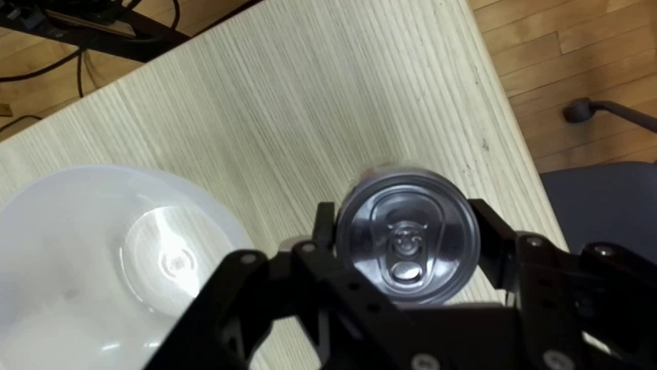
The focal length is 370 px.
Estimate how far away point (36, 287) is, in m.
0.291
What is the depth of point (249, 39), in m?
0.298
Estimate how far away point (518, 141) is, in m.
0.293
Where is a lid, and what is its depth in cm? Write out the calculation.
Position in the image: (407, 234)
Edges: (354, 188), (469, 279)
Size in pixels = √((469 - 354)² + (279 - 188)²) = 147 px
Physical size ≈ 5.7 cm
Depth = focal length × physical size / size in pixels = 370 × 5.7 / 147 = 14.3 cm
